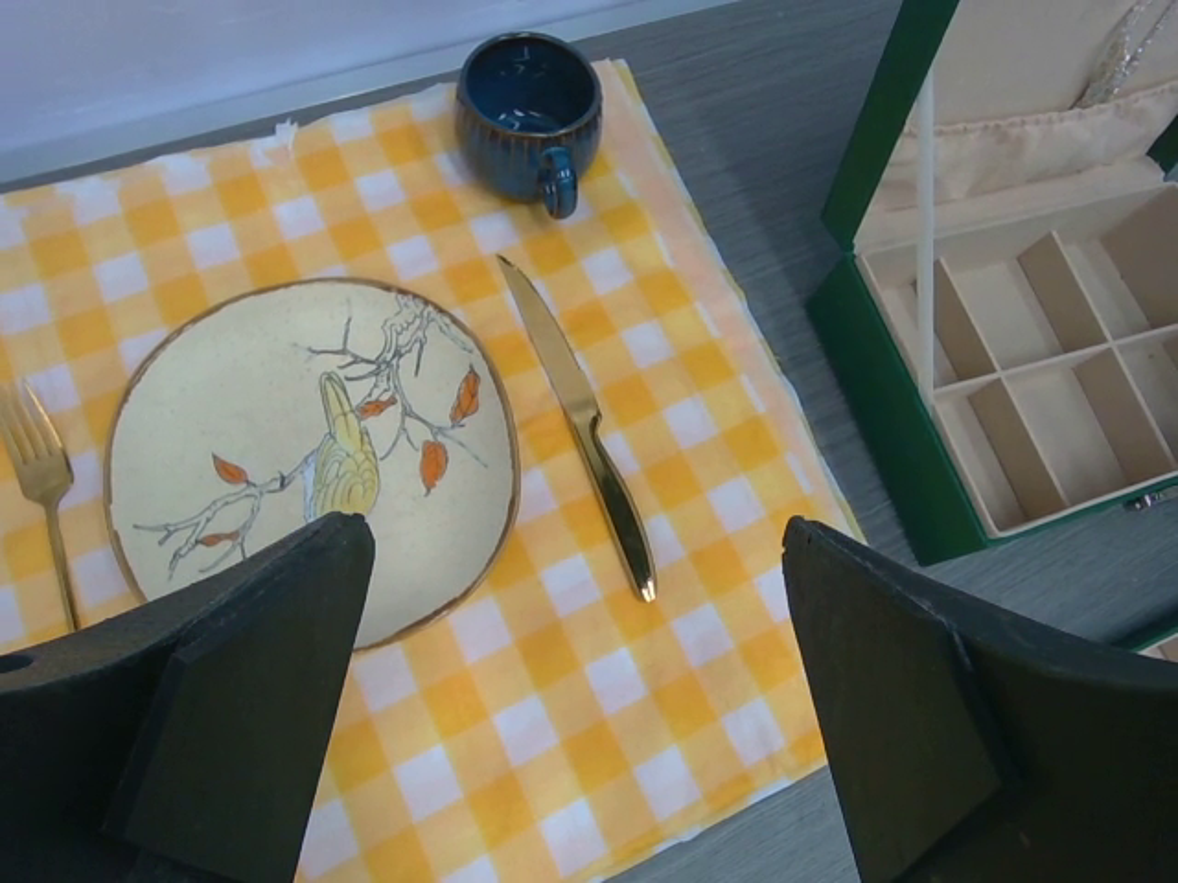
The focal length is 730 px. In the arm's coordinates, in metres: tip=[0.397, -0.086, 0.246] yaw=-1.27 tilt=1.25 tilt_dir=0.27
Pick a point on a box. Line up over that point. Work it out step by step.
Box: pixel (1040, 422)
Spot straight below the gripper: (536, 646)
Offset right in the picture ≈ 0.302 m
Offset up in the picture ≈ 0.133 m
Picture right, in the arm's axes = (cos(yaw), sin(yaw)) = (cos(-1.27), sin(-1.27)) = (0.296, -0.955)
Picture up, in the arm's axes = (-sin(yaw), cos(yaw)) = (0.955, 0.296)
Move = offset right · picture right + offset up · picture up = 0.302 · (0.296, -0.955) + 0.133 · (0.955, 0.296) = (0.216, -0.249) m
Goal = tip + move = (0.397, -0.086) + (0.216, -0.249) = (0.613, -0.335) m
Length of the move = √(0.216² + (-0.249)²) = 0.330 m
Lined up to begin with (within 0.02 m)? 0.330 ≥ 0.02, so no
